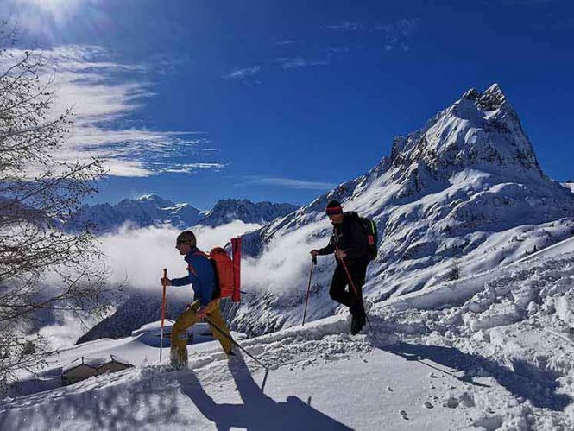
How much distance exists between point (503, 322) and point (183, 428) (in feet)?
20.1

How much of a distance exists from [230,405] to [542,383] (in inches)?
154

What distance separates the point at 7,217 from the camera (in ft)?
27.2

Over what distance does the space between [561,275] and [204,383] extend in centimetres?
947

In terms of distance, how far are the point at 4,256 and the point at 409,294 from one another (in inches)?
340

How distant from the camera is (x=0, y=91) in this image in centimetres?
833

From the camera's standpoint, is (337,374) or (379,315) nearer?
(337,374)

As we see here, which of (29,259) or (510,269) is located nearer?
(29,259)

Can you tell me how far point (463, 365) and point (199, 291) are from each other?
4067mm

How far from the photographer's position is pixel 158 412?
574cm

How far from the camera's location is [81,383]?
758 cm

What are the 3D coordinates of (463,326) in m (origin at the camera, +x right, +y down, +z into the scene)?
(3.38, 2.12, 9.12)

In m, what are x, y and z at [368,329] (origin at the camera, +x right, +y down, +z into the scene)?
(1.50, 2.11, 8.78)

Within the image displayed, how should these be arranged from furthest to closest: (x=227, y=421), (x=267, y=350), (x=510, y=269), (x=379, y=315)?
(x=510, y=269) → (x=379, y=315) → (x=267, y=350) → (x=227, y=421)

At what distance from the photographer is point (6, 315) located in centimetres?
875

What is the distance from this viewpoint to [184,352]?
7.52m

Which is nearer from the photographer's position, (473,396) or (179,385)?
(473,396)

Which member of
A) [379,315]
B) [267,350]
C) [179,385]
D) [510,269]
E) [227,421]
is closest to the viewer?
[227,421]

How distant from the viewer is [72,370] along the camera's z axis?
132 feet

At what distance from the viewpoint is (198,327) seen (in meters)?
48.9

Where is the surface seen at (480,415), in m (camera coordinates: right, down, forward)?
(2.06, 2.12, 5.06)

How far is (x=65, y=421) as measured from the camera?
5625 mm

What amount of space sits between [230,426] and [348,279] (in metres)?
4.00
